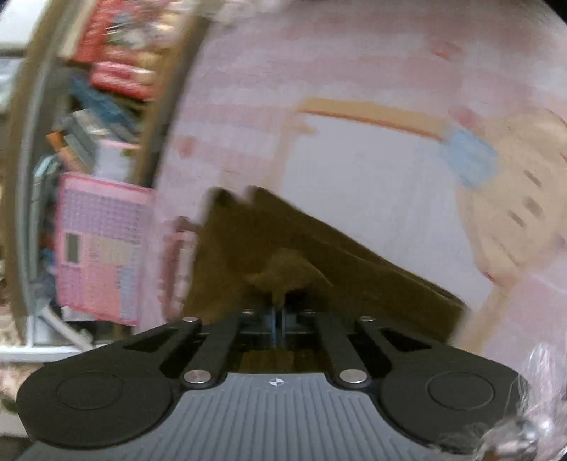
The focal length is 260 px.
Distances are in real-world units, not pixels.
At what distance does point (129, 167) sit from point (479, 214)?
55.2cm

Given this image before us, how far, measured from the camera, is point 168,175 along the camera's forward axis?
0.417 m

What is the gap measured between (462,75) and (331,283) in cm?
16.3

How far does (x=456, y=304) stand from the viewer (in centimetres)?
11.8

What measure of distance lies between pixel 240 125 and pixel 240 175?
0.199ft

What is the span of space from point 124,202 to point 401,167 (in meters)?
0.473

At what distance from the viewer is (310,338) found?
90 millimetres

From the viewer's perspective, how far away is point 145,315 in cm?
49.0

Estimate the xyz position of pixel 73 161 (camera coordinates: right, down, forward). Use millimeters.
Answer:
(-410, -155, 412)

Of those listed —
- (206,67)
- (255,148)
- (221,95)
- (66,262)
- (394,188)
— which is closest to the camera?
(394,188)

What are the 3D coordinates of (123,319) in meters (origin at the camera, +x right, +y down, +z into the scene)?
(-0.344, 0.189, 0.514)

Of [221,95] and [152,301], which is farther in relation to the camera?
[152,301]

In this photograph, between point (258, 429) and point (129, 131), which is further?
point (129, 131)

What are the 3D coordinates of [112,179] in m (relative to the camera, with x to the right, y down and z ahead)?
(-0.326, -0.116, 0.457)

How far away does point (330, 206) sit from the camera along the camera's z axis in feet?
0.615

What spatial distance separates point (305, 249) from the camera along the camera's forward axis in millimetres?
172

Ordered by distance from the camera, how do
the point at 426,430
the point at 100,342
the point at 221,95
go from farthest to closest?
the point at 100,342 > the point at 221,95 > the point at 426,430

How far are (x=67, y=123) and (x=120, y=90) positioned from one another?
0.128 meters

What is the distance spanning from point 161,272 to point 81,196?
235 millimetres

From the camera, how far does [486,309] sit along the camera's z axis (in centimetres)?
10.7

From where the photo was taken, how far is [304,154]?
0.682 ft

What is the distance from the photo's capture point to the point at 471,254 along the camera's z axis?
0.117m

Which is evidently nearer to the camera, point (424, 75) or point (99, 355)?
point (99, 355)
